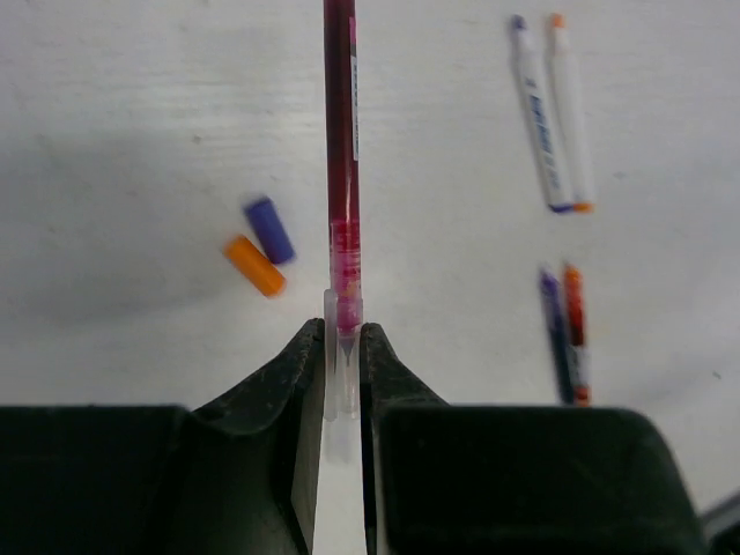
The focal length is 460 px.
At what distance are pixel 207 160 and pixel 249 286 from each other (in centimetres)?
5.9

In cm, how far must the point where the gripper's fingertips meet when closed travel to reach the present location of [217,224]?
8.9

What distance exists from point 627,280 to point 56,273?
13.51 inches

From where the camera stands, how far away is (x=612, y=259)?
0.31 metres

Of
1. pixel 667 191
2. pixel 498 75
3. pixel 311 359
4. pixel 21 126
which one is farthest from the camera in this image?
pixel 667 191

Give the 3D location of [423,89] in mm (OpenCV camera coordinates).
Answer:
(31, -96, 226)

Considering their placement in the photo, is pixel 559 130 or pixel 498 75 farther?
pixel 559 130

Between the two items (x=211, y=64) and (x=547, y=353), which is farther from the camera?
(x=547, y=353)

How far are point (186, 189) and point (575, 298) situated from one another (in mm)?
242

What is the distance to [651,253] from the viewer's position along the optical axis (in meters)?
0.33

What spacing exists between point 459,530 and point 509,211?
0.26 m

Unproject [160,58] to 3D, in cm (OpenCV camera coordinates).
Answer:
(-8.0, -8.9, 17.9)

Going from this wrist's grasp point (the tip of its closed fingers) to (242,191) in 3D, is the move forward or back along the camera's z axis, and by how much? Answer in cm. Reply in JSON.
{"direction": "forward", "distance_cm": 5.4}

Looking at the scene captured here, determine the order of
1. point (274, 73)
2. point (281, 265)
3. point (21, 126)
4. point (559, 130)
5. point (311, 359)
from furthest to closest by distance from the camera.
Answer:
point (559, 130) > point (281, 265) > point (274, 73) > point (21, 126) > point (311, 359)

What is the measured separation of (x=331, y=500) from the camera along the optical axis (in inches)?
10.33

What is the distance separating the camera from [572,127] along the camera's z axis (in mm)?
263

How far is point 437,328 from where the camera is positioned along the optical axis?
264mm

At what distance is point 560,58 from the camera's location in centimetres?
25.3

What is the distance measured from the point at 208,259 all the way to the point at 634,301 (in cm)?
29.8

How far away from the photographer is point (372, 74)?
21.4 centimetres

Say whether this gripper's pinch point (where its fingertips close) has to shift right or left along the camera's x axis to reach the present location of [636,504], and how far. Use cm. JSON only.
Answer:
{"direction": "right", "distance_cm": 2.4}

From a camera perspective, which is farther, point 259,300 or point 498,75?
point 498,75

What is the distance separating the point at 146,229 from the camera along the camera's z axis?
19.1 centimetres

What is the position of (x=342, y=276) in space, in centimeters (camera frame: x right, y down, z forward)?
(-0.6, -0.2, 13.9)

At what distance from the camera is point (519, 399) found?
12.04 inches

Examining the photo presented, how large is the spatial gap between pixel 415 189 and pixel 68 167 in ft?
0.51

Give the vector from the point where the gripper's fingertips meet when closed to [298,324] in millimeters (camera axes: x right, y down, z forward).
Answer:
(-26, 5, 80)
